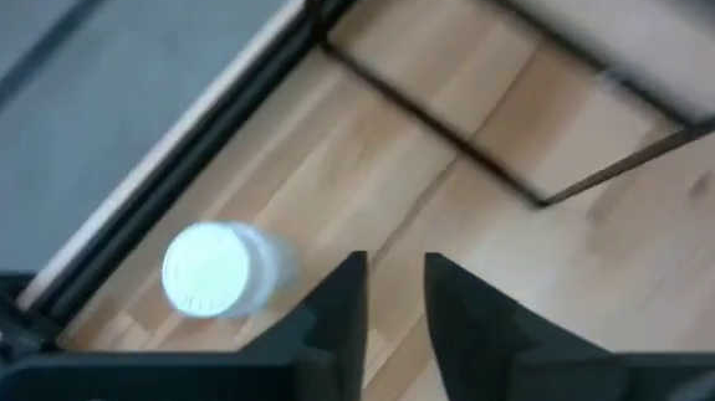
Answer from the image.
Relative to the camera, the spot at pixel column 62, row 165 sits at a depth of 104 cm.
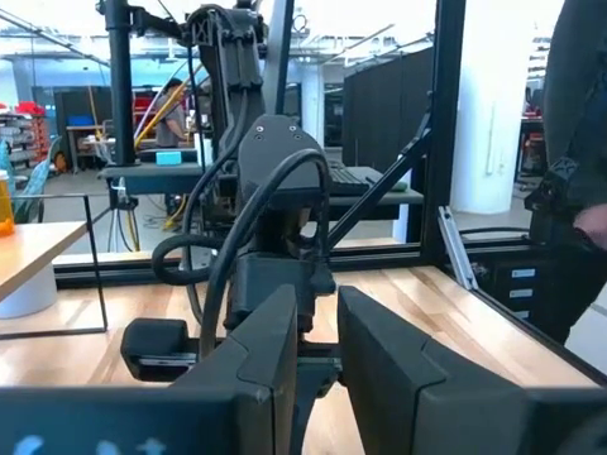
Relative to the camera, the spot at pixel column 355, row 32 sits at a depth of 389 cm.
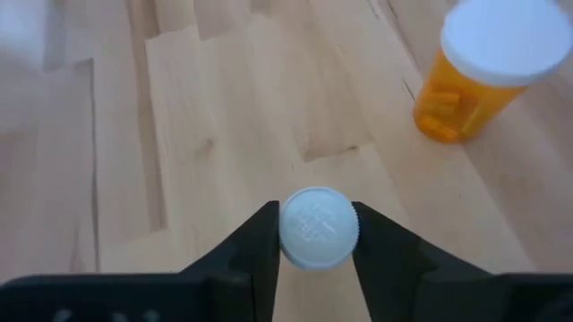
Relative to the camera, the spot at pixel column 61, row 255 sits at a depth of 17 cm.
